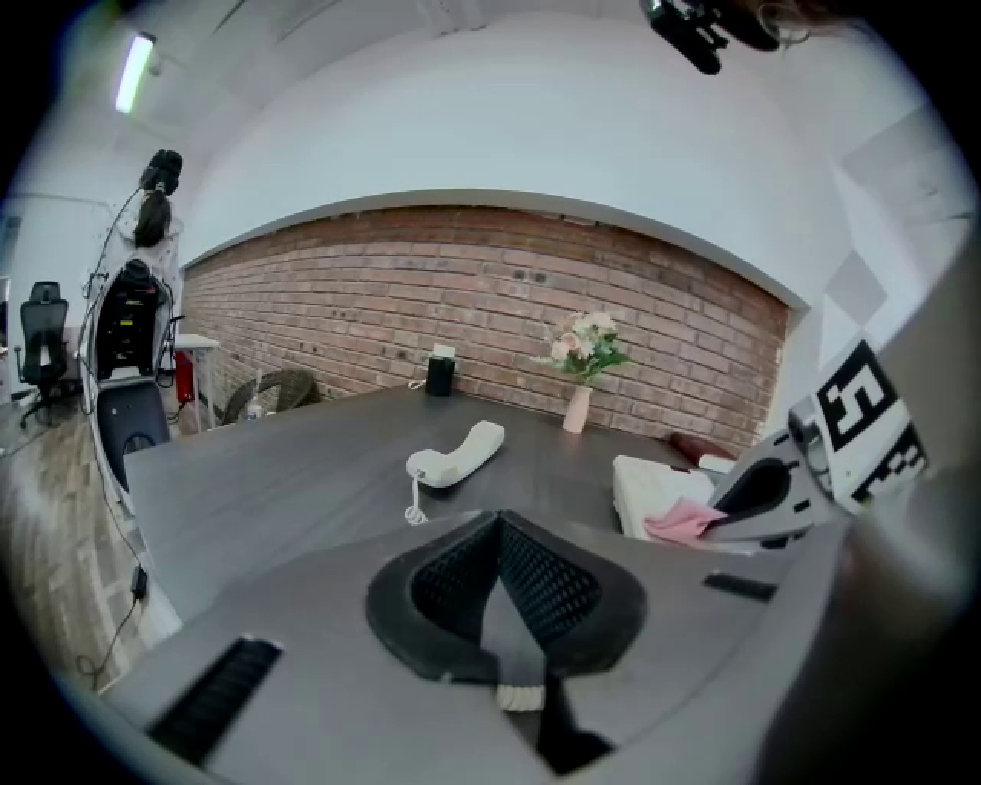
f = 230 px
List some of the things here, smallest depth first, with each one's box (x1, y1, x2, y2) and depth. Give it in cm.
- pink cloth: [644, 497, 727, 547], 14.5 cm
- white telephone handset: [405, 420, 506, 524], 23.5 cm
- flower bouquet: [535, 311, 630, 434], 51.7 cm
- dark red object: [670, 432, 736, 466], 55.7 cm
- pink flower vase: [563, 386, 592, 434], 61.7 cm
- brown wicker chair: [222, 370, 320, 425], 88.2 cm

